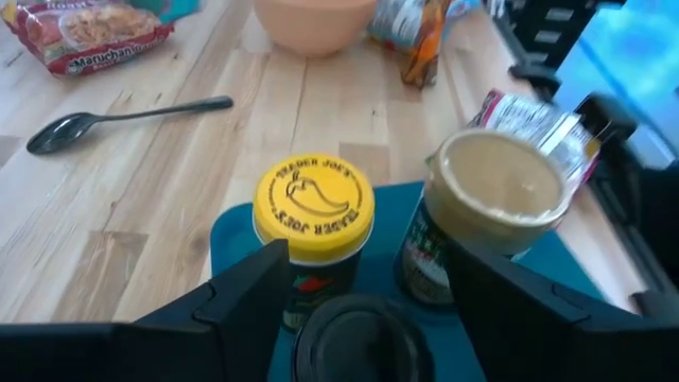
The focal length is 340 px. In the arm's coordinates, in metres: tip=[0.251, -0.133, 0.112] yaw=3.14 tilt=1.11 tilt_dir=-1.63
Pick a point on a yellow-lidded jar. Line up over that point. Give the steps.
Yellow-lidded jar: at (313, 212)
Going straight down, the gripper lands at: (336, 370)
Error right in the image ≈ -0.020 m
Error up in the image ≈ 0.019 m
Image right, in the arm's axes = (cos(yaw), sin(yaw)) = (cos(3.14), sin(3.14)) = (-1.000, 0.002)
Image up, in the arm's axes = (-sin(yaw), cos(yaw)) = (-0.002, -1.000)
Move = error right * image right + error up * image up = -0.020 * (-1.000, 0.002) + 0.019 * (-0.002, -1.000) = (0.020, -0.019) m
Target = tip + move = (0.251, -0.133) + (0.020, -0.019) = (0.271, -0.152) m
Distance to move = sqrt(0.020^2 + (-0.019)^2) = 0.028 m
Lined up already (within 0.02 m)? 0.028 >= 0.02, so no
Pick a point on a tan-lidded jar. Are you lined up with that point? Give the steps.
Tan-lidded jar: at (499, 191)
Going straight down, the gripper lands at: (336, 370)
Error right in the image ≈ 0.058 m
Error up in the image ≈ 0.039 m
Image right, in the arm's axes = (cos(yaw), sin(yaw)) = (cos(3.14), sin(3.14)) = (-1.000, 0.002)
Image up, in the arm's axes = (-sin(yaw), cos(yaw)) = (-0.002, -1.000)
Move = error right * image right + error up * image up = 0.058 * (-1.000, 0.002) + 0.039 * (-0.002, -1.000) = (-0.058, -0.039) m
Target = tip + move = (0.251, -0.133) + (-0.058, -0.039) = (0.193, -0.172) m
Distance to move = sqrt((-0.058)^2 + (-0.039)^2) = 0.070 m
Lined up (within 0.02 m)? 0.070 >= 0.02, so no
